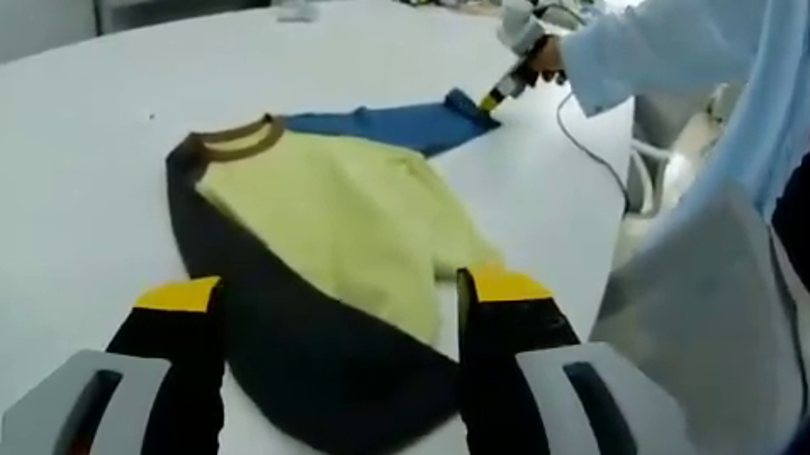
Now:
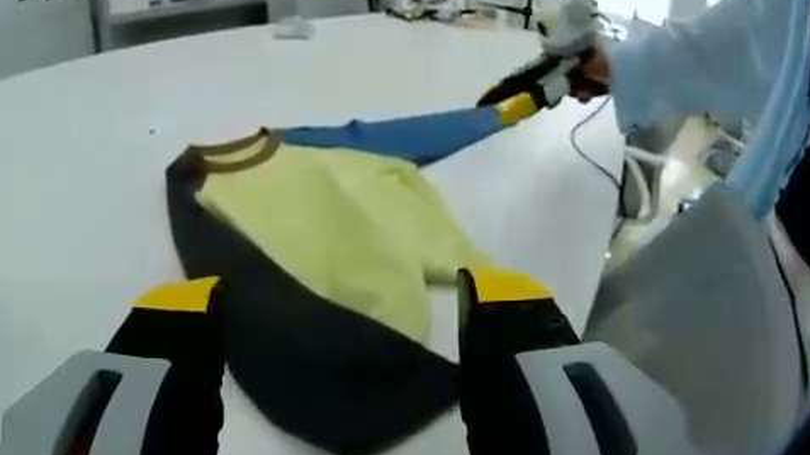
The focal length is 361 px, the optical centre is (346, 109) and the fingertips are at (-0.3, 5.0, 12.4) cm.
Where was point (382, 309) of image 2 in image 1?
[391, 309]
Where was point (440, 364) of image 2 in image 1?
[447, 365]
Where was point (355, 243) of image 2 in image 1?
[363, 237]
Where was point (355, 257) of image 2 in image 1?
[363, 252]
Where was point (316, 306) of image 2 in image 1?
[322, 304]
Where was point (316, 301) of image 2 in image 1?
[323, 300]
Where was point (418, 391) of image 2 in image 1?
[421, 391]
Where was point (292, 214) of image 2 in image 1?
[297, 206]
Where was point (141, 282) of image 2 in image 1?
[142, 278]
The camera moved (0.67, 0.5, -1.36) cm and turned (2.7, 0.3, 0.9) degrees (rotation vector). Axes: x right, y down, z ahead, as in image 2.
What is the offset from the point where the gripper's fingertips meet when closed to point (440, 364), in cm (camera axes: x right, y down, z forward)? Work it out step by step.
Same point in image 1: (447, 365)
Lens distortion: too large to triangulate
Depth by eye ≈ 19.4 cm
Right of the camera ≈ 6.4 cm
Down from the camera ≈ 17.3 cm
Offset = (right, down, depth) - fingertips = (6.4, 17.3, 19.4) - (-0.3, 5.0, 12.4) = (6.7, 12.3, 7.0) cm
Between the fingers? no
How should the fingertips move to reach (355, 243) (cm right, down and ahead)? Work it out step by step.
Same point in image 1: (363, 237)
Lens distortion: too large to triangulate
Depth by eye ≈ 31.9 cm
Right of the camera ≈ 0.9 cm
Down from the camera ≈ 12.5 cm
Offset = (right, down, depth) - fingertips = (0.9, 12.5, 31.9) - (-0.3, 5.0, 12.4) = (1.2, 7.5, 19.5) cm
Between the fingers? no
